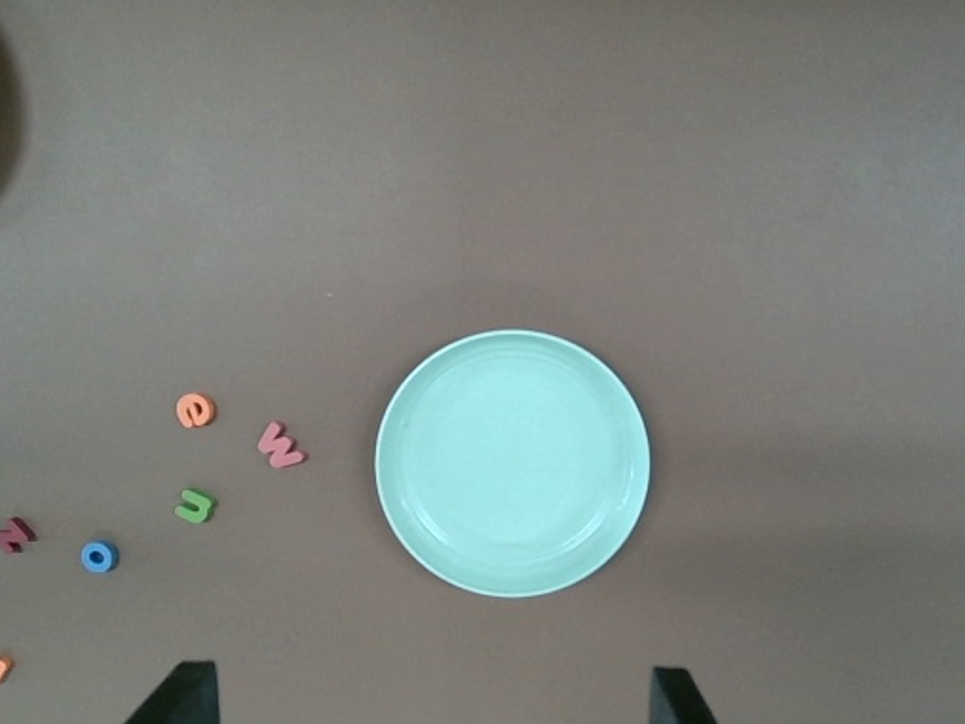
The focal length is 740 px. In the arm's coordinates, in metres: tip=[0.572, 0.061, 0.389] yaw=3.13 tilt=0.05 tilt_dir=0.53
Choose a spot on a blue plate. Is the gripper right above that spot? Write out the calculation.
Blue plate: at (511, 455)
Going straight down, the gripper lands at: (493, 421)
Error right in the picture ≈ 0.013 m
Error up in the picture ≈ -0.026 m
Picture right, in the arm's axes = (cos(yaw), sin(yaw)) = (cos(3.13), sin(3.13)) = (-1.000, 0.012)
Picture up, in the arm's axes = (-sin(yaw), cos(yaw)) = (-0.012, -1.000)
Move = error right · picture right + error up · picture up = 0.013 · (-1.000, 0.012) + (-0.026) · (-0.012, -1.000) = (-0.013, 0.026) m
Target = tip + move = (0.572, 0.061) + (-0.013, 0.026) = (0.559, 0.087) m
Distance to move = √((-0.013)² + 0.026²) = 0.029 m
Lined up (within 0.02 m)? 0.029 ≥ 0.02, so no
